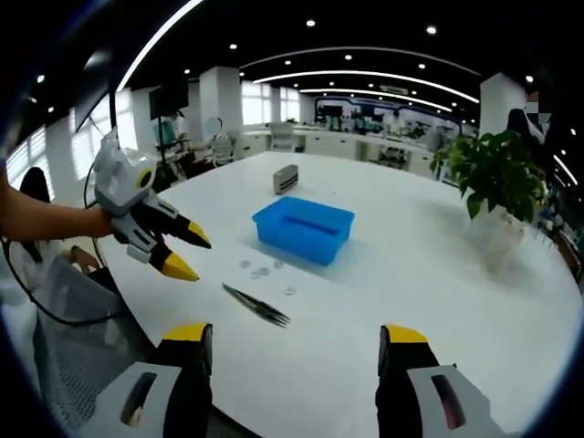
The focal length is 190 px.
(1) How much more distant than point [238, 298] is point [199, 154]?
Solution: 185.4 cm
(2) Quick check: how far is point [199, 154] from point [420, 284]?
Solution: 258.6 cm
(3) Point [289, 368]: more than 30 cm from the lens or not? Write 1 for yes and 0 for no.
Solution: 0
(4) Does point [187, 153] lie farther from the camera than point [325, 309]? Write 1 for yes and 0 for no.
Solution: 1
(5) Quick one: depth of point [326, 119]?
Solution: 492.5 cm
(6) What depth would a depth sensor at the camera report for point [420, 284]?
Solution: 27.0 cm
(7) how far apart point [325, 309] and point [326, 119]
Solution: 591.7 cm
